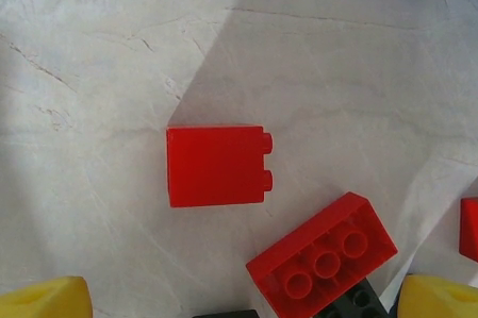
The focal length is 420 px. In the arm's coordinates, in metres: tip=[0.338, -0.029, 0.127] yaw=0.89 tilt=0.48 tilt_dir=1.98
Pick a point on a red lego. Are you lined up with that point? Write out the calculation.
Red lego: pixel (215, 162)
Spot straight below the gripper: (189, 208)
Offset right in the image ≈ 0.007 m
Offset up in the image ≈ 0.025 m
Image right, in the arm's axes = (cos(yaw), sin(yaw)) = (cos(0.89), sin(0.89)) = (0.629, 0.777)
Image up, in the arm's axes = (-sin(yaw), cos(yaw)) = (-0.777, 0.629)
Move = offset right · image right + offset up · image up = 0.007 · (0.629, 0.777) + 0.025 · (-0.777, 0.629) = (-0.015, 0.021) m
New position = tip + move = (0.338, -0.029) + (-0.015, 0.021) = (0.323, -0.008) m
Length of the move = √((-0.015)² + 0.021²) = 0.026 m
Lined up (within 0.02 m)? 0.026 ≥ 0.02, so no
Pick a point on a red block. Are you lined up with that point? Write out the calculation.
Red block: pixel (333, 251)
Spot straight below the gripper: (189, 208)
Offset right in the image ≈ 0.063 m
Offset up in the image ≈ -0.019 m
Image right, in the arm's axes = (cos(yaw), sin(yaw)) = (cos(0.89), sin(0.89)) = (0.629, 0.777)
Image up, in the arm's axes = (-sin(yaw), cos(yaw)) = (-0.777, 0.629)
Move = offset right · image right + offset up · image up = 0.063 · (0.629, 0.777) + (-0.019) · (-0.777, 0.629) = (0.054, 0.037) m
New position = tip + move = (0.338, -0.029) + (0.054, 0.037) = (0.392, 0.008) m
Length of the move = √(0.054² + 0.037²) = 0.065 m
Lined up (within 0.02 m)? 0.065 ≥ 0.02, so no
